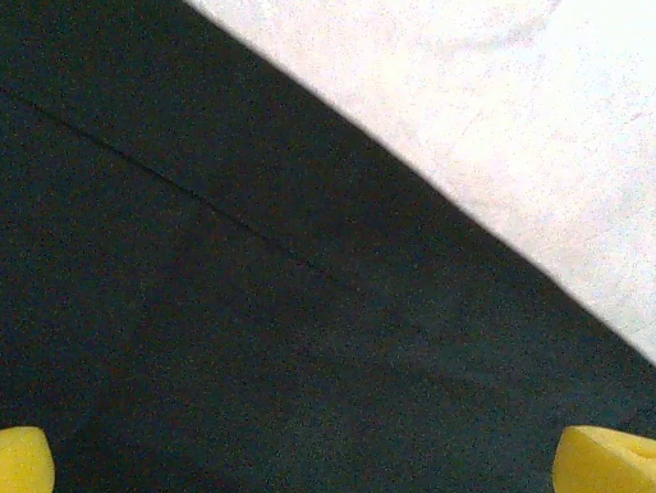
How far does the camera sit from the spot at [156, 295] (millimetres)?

approx. 136 mm

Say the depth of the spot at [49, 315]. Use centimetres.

approx. 12.6 cm

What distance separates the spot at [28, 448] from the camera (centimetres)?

approx. 8.1 cm

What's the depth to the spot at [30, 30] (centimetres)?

approx. 12.0 cm

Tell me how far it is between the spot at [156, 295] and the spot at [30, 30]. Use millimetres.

approx. 73 mm

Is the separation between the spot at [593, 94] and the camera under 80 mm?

no

